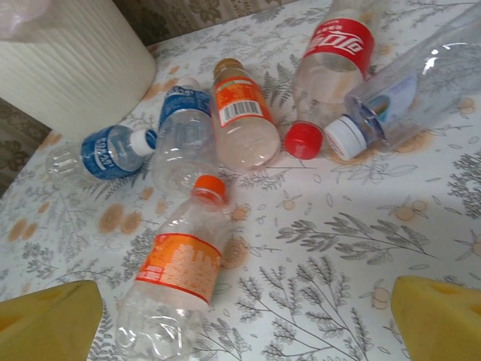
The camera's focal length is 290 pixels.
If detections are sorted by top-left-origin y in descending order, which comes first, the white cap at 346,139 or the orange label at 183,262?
the orange label
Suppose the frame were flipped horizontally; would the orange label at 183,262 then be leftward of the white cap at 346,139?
no
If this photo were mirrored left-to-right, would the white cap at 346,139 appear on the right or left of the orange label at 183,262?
left
